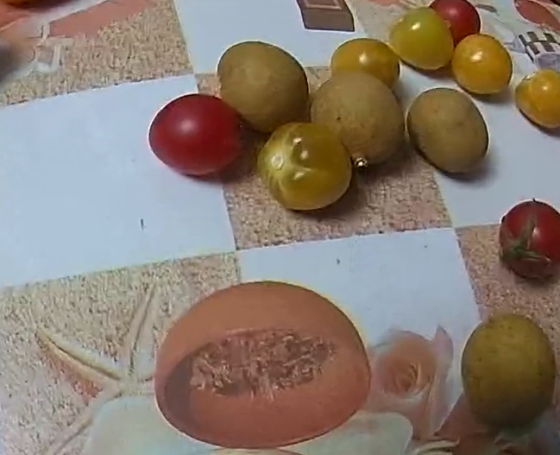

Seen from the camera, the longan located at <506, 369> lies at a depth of 11 centimetres.
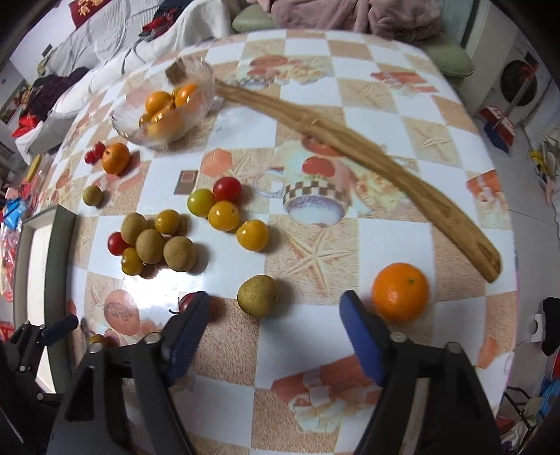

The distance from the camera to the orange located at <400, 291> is 11 centimetres.
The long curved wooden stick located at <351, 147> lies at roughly 16 centimetres from the camera.
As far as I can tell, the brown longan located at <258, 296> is 12 centimetres from the camera.
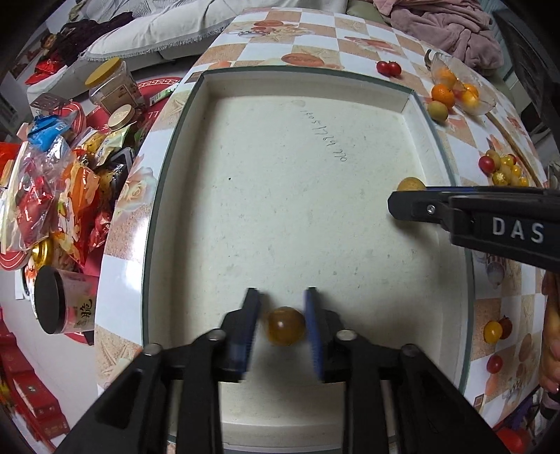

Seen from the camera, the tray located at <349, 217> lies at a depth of 14 centimetres.
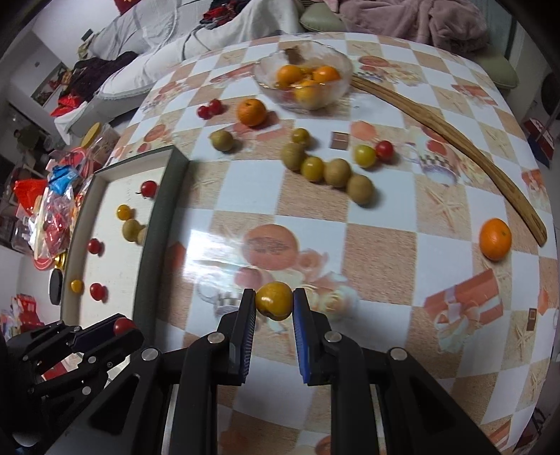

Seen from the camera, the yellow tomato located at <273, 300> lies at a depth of 11 centimetres.
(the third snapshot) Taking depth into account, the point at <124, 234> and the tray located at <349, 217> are 18 centimetres apart.
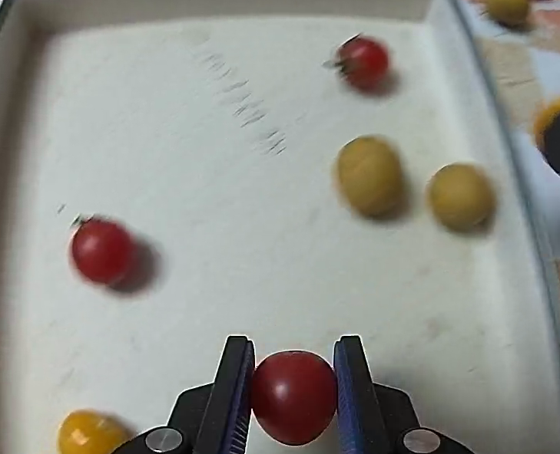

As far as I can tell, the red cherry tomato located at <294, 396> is 11 centimetres from the camera.
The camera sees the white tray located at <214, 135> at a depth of 18 centimetres.
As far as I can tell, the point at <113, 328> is 15 centimetres from the camera.
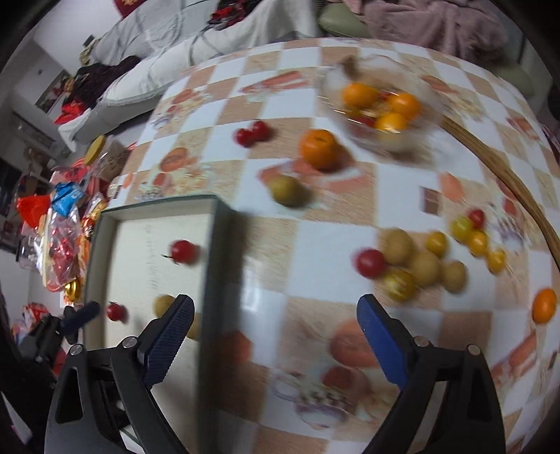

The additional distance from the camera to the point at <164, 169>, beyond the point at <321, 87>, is 9 centimetres.
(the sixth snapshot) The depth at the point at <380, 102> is 17 centimetres.
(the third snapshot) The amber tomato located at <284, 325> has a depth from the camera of 10 centimetres.
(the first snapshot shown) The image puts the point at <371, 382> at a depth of 13 centimetres.
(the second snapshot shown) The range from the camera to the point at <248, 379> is 13 centimetres.
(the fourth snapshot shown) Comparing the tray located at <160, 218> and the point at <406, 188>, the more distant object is the tray located at <160, 218>.
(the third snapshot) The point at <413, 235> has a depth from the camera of 14 centimetres.
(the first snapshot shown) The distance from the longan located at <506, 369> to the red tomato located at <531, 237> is 4 centimetres.
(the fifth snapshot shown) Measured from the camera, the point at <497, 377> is 16 centimetres away.
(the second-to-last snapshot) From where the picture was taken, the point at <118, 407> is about 14 centimetres away.
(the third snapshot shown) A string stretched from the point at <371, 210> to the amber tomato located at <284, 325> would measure 10 centimetres.
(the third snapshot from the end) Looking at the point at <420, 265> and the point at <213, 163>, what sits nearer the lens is the point at <420, 265>.
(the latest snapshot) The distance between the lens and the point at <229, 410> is 15 centimetres.
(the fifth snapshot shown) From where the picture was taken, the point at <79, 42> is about 20 centimetres away.
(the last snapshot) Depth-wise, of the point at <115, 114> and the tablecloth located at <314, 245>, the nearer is the tablecloth located at <314, 245>.
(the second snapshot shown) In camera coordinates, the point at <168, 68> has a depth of 18 centimetres.
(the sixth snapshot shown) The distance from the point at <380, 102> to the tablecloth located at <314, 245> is 16 centimetres.
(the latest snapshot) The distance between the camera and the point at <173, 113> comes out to 30 centimetres.
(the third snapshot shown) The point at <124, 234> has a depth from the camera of 14 centimetres.
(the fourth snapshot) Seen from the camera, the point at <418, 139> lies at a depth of 20 centimetres.
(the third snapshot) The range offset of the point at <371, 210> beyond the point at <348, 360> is 8 centimetres.
